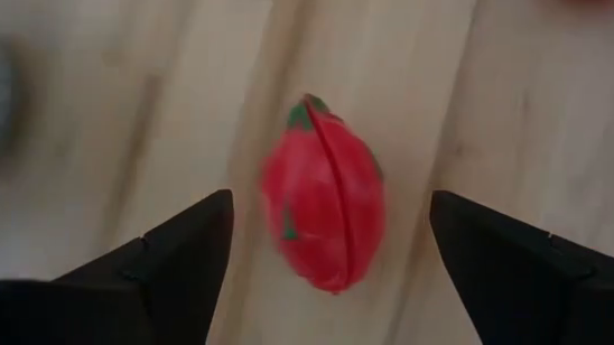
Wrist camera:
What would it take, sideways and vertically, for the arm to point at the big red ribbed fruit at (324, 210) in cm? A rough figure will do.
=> 0 centimeters left, 1 centimeter down
